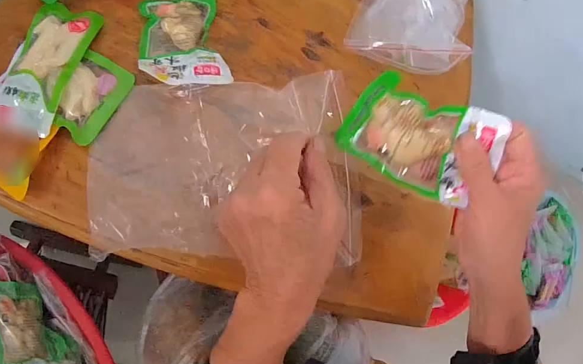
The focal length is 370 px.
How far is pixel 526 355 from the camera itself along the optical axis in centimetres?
25.1

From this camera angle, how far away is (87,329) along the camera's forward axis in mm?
351

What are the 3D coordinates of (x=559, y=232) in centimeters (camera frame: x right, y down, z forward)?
(77.9, 15.0, 85.8)

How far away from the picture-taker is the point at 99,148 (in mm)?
300

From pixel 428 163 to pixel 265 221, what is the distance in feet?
0.442

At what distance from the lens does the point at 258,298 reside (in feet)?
0.814

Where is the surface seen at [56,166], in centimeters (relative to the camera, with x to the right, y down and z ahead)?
(-21.7, -1.3, 29.1)

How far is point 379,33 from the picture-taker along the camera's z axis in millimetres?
374

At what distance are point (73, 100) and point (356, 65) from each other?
284 millimetres

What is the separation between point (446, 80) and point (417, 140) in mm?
202

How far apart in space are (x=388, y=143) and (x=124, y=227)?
23.2 centimetres

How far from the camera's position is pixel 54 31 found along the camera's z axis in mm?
281

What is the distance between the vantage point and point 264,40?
35.5 cm

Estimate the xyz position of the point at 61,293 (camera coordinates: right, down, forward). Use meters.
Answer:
(-0.261, 0.126, 0.344)

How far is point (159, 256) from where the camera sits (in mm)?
299

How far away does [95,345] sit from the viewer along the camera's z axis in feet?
1.154

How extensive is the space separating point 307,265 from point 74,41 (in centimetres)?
29.0
